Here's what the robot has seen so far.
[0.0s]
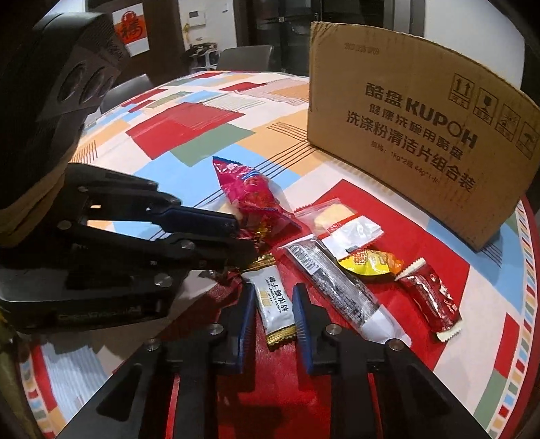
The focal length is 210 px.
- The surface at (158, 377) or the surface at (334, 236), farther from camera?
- The surface at (334, 236)
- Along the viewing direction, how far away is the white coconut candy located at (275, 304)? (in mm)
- 115mm
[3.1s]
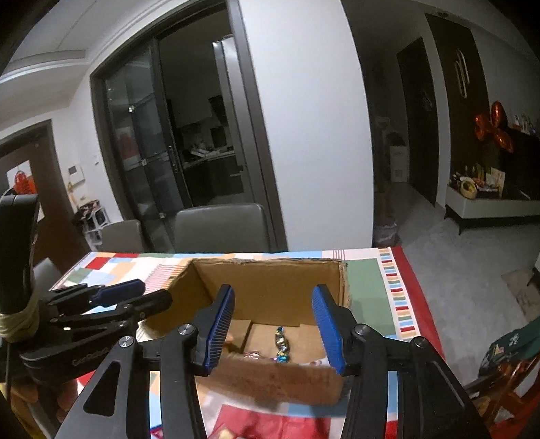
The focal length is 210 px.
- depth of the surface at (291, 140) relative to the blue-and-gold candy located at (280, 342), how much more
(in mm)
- 853mm
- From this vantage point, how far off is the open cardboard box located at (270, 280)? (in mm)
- 292mm
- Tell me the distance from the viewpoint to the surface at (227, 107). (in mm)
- 1358mm
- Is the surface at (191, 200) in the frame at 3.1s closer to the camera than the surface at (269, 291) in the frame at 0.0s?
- No
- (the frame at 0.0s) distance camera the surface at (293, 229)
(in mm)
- 161mm
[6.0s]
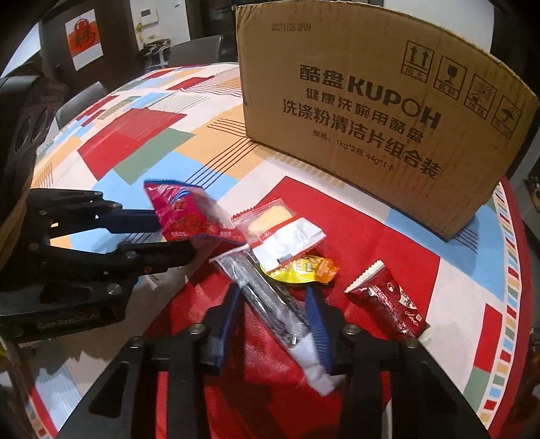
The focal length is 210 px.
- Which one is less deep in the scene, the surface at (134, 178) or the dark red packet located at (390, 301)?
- The dark red packet located at (390, 301)
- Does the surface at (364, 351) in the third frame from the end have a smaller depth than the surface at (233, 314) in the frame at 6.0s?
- Yes
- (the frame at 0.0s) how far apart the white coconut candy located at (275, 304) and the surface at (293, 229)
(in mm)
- 64mm
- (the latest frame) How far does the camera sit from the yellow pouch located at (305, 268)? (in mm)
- 117mm
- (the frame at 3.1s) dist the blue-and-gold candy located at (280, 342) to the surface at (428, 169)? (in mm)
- 2768mm
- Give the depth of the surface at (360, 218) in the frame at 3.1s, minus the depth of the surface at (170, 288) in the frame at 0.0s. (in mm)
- 1196mm
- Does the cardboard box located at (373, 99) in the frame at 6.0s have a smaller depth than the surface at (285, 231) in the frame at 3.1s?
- Yes
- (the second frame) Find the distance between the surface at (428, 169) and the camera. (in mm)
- 2049mm
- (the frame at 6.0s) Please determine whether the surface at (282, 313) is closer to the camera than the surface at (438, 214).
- Yes
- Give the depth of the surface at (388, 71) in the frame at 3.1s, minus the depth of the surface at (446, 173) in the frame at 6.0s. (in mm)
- 2139mm
